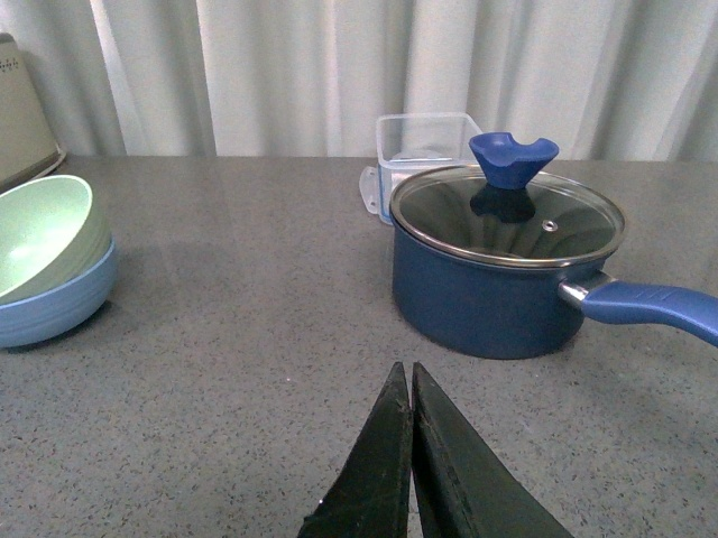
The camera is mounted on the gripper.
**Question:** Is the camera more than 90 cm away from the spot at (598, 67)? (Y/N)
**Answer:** N.

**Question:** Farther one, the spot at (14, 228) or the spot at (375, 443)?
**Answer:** The spot at (14, 228).

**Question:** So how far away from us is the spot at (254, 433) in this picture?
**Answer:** 26.9 cm.

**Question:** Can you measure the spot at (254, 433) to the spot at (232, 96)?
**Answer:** 55.3 cm.

